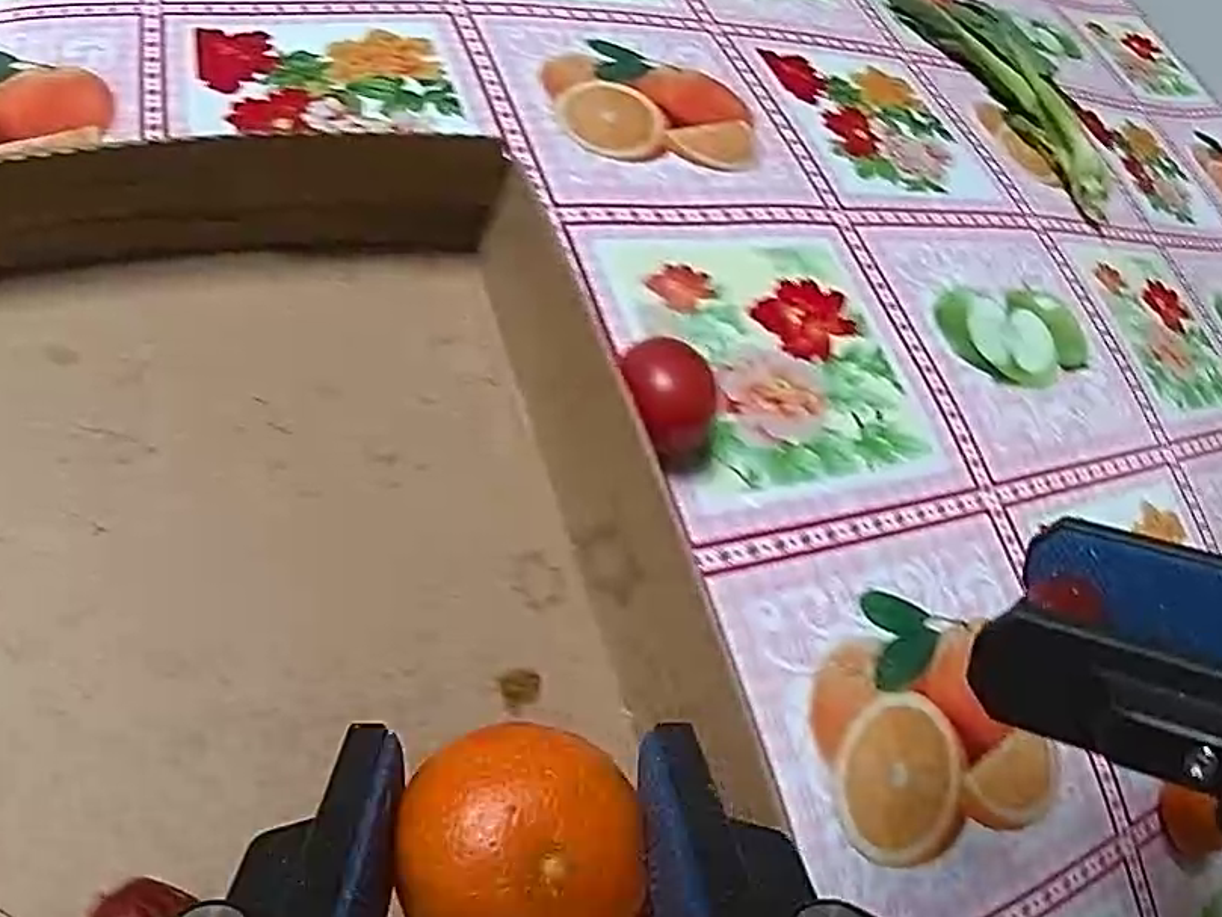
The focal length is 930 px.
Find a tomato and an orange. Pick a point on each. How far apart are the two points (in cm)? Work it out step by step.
Tomato: pixel (668, 376), depth ≈ 24.0 cm
Orange: pixel (517, 827), depth ≈ 10.4 cm
Offset across the image ≈ 8.2 cm
Depth offset = 24.0 − 10.4 = 13.6 cm
Distance = √(offset across the image² + depth offset²) = √(8.2² + 13.6²) = 15.9 cm
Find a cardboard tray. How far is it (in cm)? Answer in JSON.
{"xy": [123, 472], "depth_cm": 20.8}
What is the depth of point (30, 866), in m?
0.161
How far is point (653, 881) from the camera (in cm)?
10.5
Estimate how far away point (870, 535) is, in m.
0.265
